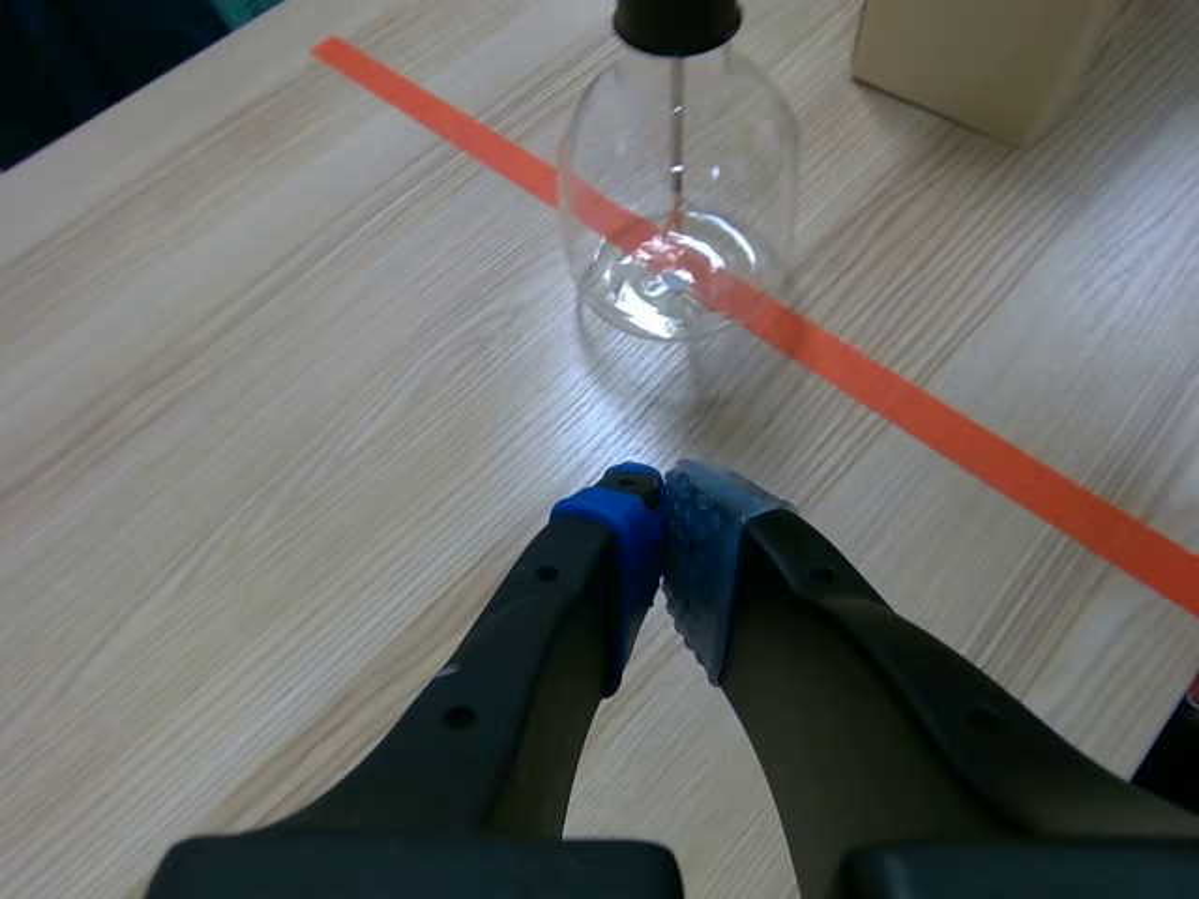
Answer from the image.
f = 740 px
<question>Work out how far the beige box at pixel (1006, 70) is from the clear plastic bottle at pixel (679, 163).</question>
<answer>185 millimetres</answer>
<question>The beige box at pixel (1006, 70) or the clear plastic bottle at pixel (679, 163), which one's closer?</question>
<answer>The clear plastic bottle</answer>
